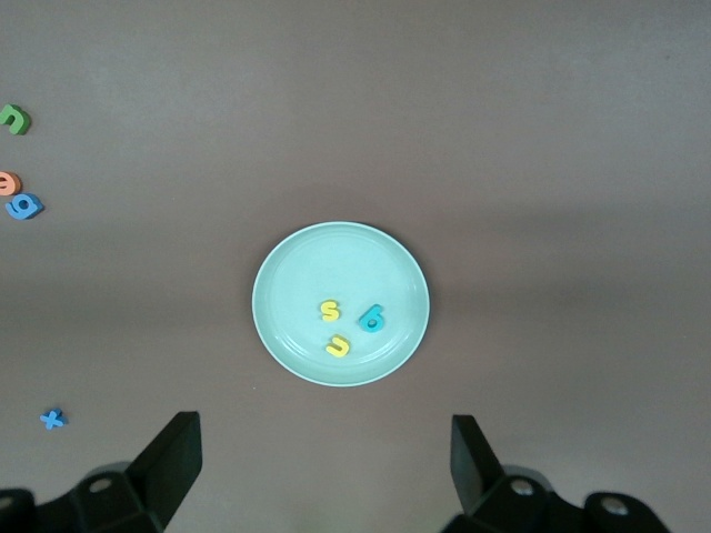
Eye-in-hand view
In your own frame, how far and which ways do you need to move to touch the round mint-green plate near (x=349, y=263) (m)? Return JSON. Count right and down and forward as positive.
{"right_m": 0.004, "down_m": -0.027, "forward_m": 0.327}
